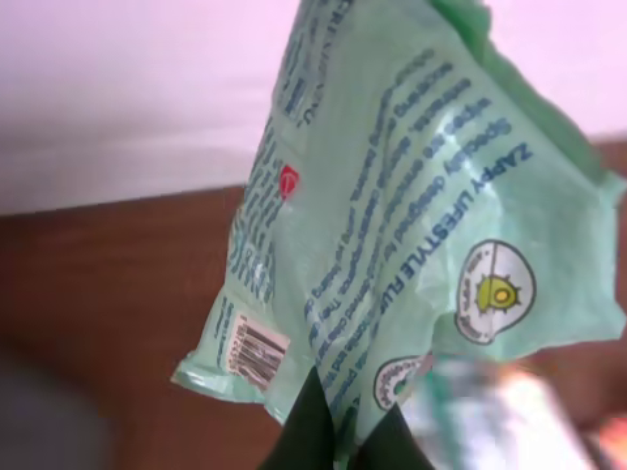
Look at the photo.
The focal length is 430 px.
the spot at pixel column 21, row 199 depth (from camera) ... 59.9 centimetres.
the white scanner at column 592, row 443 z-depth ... Not found.
the spot at pixel column 92, row 26 distance from viewpoint ... 39.2 centimetres.
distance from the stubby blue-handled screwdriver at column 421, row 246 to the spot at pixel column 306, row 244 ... Stubby blue-handled screwdriver not visible.
pale green packet position in the image ... column 427, row 196
